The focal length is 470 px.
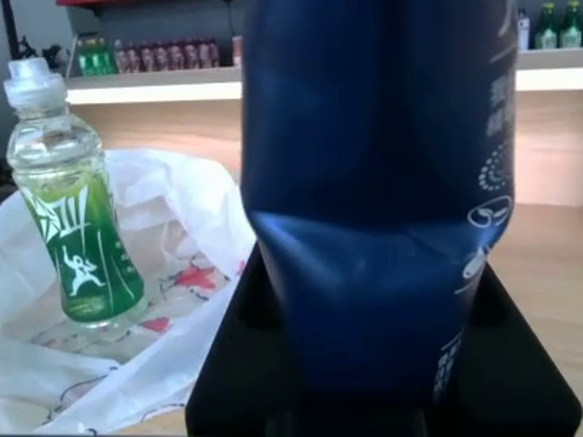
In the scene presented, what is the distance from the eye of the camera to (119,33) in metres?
2.300

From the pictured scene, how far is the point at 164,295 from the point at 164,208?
0.327 feet

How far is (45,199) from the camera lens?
14.66 inches

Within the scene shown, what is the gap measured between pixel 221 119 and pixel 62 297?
34.3cm

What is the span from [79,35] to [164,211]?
7.013 feet

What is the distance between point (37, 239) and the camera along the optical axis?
1.536 feet

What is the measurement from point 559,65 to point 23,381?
20.48 inches

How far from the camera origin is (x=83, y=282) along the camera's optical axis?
15.93 inches

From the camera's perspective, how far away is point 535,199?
548mm

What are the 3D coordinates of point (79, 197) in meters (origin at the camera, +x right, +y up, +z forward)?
(-0.166, 0.017, 0.379)

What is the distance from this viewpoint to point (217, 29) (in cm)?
214.2

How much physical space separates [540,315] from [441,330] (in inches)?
14.42

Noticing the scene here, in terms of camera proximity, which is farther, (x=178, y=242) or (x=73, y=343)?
(x=178, y=242)

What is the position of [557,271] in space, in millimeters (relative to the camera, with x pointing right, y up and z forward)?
(247, -50, 422)

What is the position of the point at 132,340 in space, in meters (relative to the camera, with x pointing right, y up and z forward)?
(-0.135, -0.104, 0.413)

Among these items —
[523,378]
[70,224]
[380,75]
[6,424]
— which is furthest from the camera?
[70,224]

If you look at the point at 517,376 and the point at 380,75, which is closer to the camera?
the point at 380,75

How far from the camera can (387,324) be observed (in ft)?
0.196

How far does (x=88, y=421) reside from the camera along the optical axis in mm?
302

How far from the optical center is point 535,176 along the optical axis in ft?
1.760

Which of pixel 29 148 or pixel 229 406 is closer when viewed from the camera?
pixel 229 406

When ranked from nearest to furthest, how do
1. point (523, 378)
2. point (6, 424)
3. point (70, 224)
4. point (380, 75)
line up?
point (380, 75) < point (523, 378) < point (6, 424) < point (70, 224)

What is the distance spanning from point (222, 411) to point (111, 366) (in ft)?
1.133
